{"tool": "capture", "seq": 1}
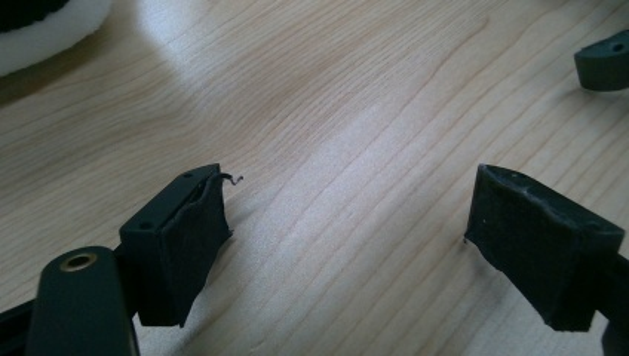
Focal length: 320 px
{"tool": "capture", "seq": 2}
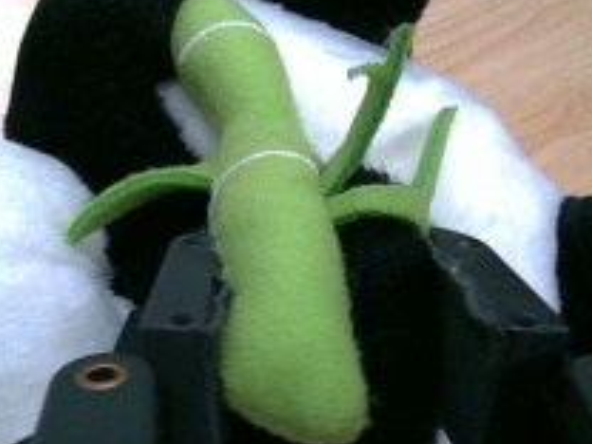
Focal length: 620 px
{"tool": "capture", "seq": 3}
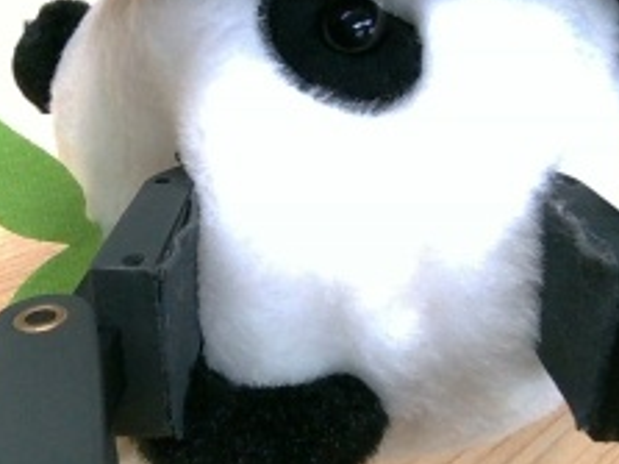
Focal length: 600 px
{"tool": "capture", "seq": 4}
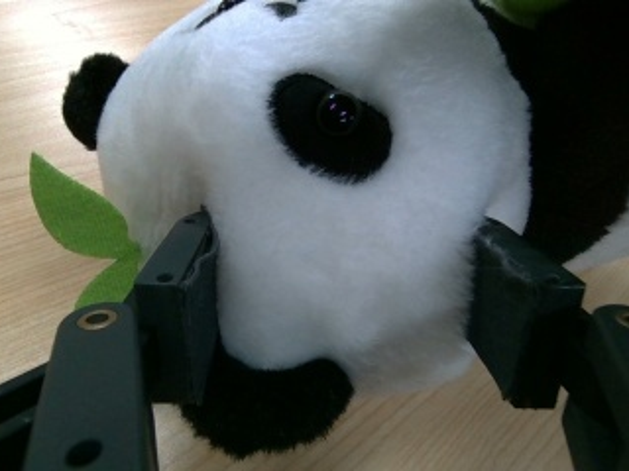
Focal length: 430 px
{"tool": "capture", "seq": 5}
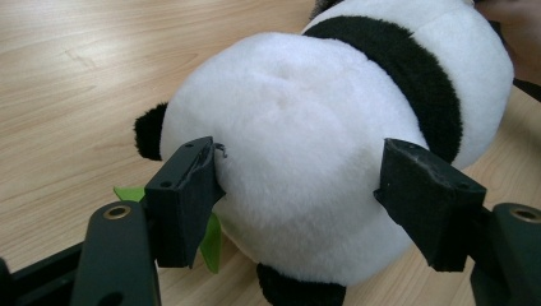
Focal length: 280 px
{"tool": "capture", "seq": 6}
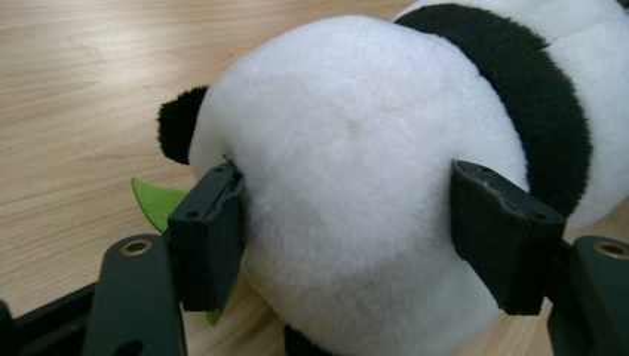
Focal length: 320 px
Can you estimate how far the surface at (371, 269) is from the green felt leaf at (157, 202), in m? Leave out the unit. 0.120
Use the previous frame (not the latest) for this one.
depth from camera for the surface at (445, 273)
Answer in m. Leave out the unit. 0.201
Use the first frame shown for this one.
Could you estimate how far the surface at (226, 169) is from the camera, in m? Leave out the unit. 0.113
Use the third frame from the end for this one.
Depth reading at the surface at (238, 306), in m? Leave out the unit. 0.080
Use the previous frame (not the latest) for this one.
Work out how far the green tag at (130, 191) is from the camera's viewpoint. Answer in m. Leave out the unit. 0.167
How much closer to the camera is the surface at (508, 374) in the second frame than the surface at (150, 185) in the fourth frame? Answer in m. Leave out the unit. 0.028
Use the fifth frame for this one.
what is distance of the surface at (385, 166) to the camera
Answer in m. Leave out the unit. 0.096
